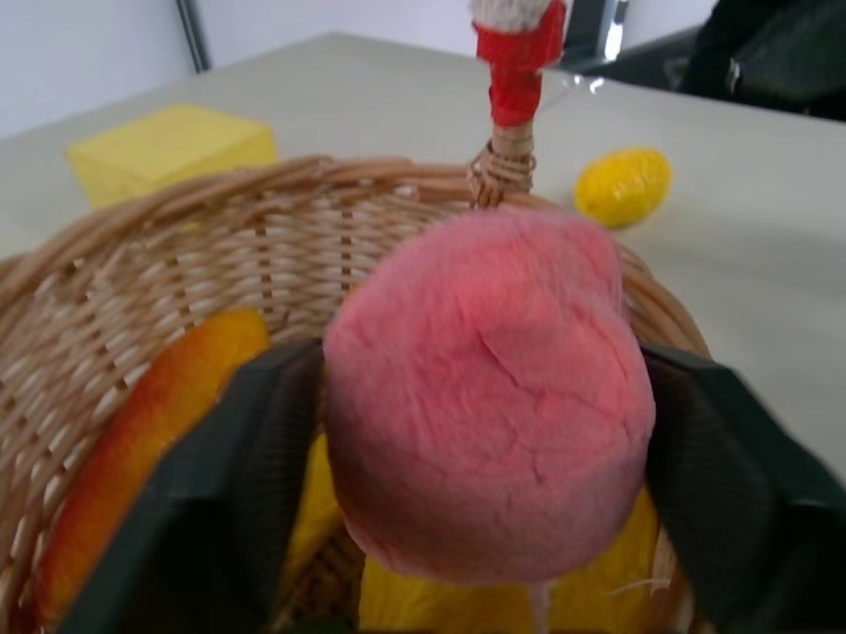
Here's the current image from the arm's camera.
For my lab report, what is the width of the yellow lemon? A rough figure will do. about 0.07 metres
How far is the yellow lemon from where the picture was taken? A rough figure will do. about 0.35 metres
